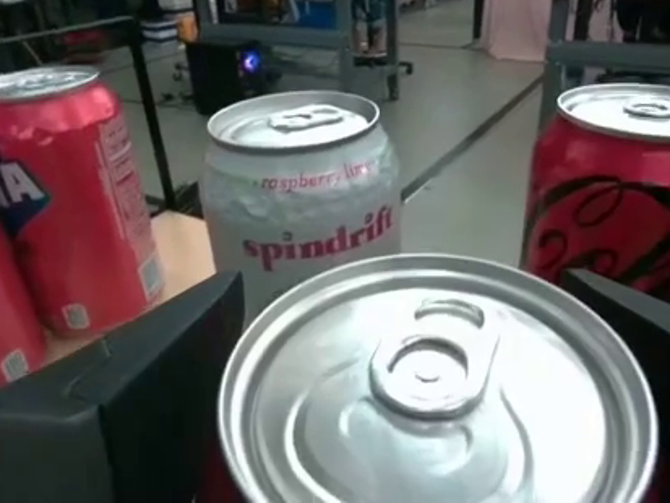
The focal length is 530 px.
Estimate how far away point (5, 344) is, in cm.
21.8
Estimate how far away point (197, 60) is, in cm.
320.3
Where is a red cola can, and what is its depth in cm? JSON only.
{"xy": [646, 180], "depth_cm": 13.9}
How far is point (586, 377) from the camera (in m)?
0.069
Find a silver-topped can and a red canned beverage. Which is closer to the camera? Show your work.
Silver-topped can: at (299, 180), depth ≈ 14.6 cm
Red canned beverage: at (44, 122), depth ≈ 21.5 cm
Comparison: 14.6 < 21.5
Closer to the camera: silver-topped can
